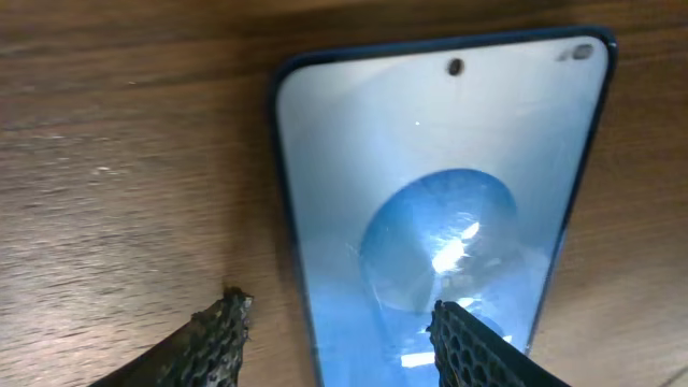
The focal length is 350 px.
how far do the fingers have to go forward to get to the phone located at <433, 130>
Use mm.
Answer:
6 millimeters
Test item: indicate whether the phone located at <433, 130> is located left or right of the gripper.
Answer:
right
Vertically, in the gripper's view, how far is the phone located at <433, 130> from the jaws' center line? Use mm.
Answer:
up 51 millimeters
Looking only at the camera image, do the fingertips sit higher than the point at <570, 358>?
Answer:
yes
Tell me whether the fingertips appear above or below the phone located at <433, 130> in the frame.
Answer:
below
